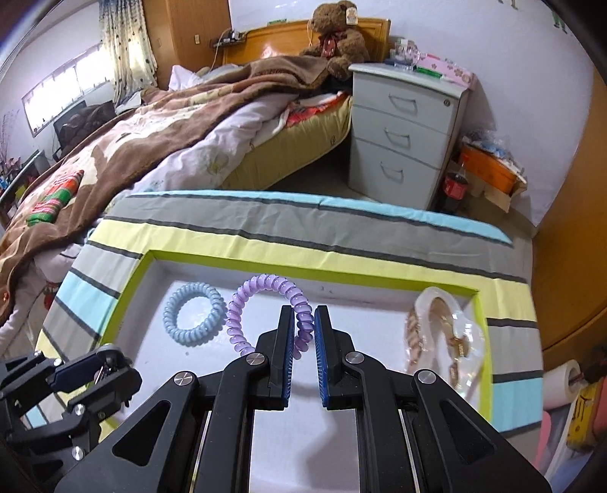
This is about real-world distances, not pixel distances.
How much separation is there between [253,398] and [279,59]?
1109 millimetres

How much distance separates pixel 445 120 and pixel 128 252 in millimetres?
853

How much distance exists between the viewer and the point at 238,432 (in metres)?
0.05

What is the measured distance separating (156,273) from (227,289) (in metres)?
0.08

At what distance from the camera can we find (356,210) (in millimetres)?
237

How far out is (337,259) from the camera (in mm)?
202

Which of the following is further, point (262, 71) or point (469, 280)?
point (262, 71)

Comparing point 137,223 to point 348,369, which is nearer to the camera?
point 348,369

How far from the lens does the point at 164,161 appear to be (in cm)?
45.4

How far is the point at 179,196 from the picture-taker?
277 millimetres

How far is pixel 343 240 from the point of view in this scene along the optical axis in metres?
0.21

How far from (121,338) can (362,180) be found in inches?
39.63

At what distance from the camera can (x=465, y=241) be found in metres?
0.21

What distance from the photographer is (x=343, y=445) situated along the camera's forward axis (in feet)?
0.36

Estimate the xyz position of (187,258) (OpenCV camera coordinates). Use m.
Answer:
(-0.094, 0.003, 0.177)

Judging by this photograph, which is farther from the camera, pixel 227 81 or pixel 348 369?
pixel 227 81

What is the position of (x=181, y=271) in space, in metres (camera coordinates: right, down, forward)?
(-0.107, 0.015, 0.189)
